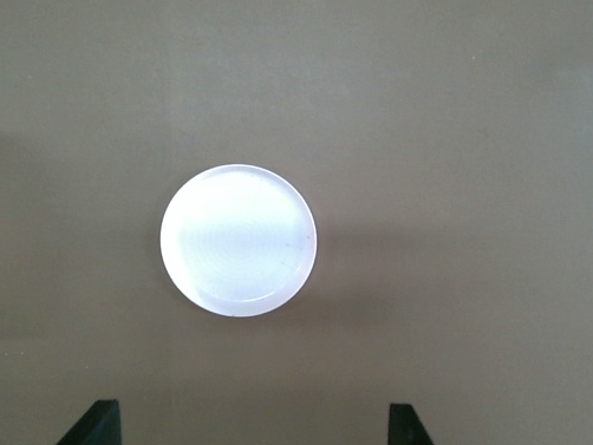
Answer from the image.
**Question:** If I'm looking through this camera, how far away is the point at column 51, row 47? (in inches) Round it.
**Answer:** Around 20 in

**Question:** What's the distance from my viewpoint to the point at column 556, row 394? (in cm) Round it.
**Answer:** Around 61 cm

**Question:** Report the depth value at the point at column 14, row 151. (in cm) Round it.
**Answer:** Around 53 cm

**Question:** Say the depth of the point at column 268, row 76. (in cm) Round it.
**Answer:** Around 53 cm

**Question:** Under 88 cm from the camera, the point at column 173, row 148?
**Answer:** Yes

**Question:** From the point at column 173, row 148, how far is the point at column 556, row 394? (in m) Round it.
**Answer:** Around 0.60 m

